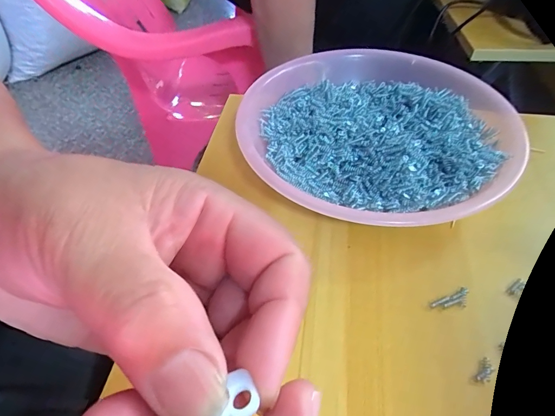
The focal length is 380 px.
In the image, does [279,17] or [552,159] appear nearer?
[552,159]

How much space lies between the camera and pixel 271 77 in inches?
11.57

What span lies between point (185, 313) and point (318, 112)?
224 millimetres

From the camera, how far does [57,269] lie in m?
0.091

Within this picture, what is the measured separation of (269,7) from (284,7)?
2.4 cm

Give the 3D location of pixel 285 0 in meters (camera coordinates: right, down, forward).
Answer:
(0.009, -0.234, 0.423)

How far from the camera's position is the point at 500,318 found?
0.202m

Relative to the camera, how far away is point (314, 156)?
0.882ft

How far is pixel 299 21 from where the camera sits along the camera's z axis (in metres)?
0.437

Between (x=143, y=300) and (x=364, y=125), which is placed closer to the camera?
(x=143, y=300)

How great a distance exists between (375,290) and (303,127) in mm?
132

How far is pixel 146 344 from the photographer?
85mm

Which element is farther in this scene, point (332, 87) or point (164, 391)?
point (332, 87)

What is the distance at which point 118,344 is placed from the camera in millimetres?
86

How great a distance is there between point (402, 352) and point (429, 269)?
2.01 inches

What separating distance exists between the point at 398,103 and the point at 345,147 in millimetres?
69

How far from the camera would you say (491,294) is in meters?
0.210

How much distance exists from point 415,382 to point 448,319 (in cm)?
4.0

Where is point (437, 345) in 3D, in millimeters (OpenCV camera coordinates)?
(82, 70, 193)

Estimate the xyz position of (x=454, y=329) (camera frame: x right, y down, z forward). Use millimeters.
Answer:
(93, 64, 198)

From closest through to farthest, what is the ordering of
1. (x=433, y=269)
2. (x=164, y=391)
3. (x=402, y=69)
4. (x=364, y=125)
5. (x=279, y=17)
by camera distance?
(x=164, y=391), (x=433, y=269), (x=364, y=125), (x=402, y=69), (x=279, y=17)

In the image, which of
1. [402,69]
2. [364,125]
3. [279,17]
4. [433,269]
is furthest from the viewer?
[279,17]

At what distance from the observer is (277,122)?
0.927ft
